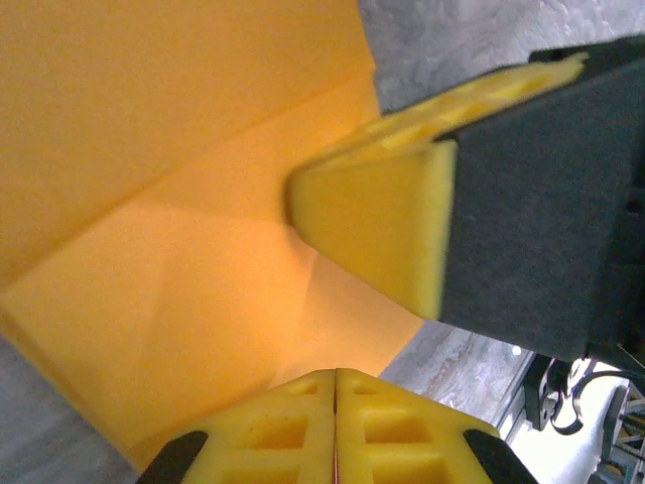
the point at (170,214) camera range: 7.7 cm
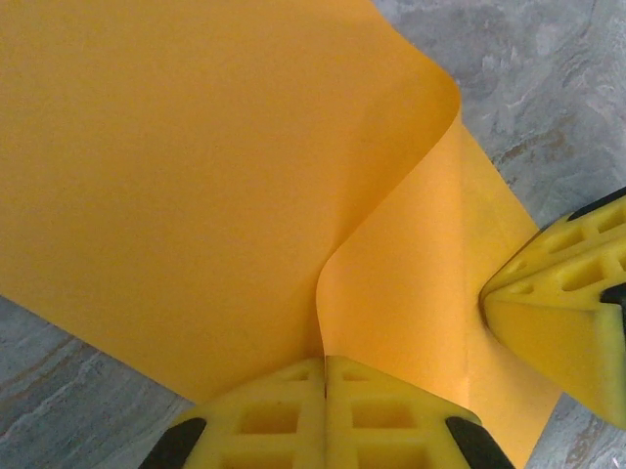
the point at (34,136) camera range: 6.7 cm
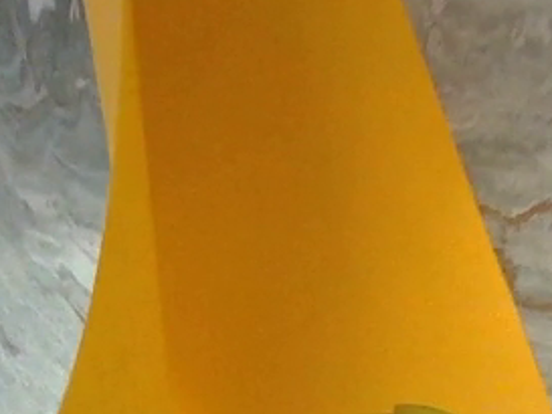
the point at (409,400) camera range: 15.3 cm
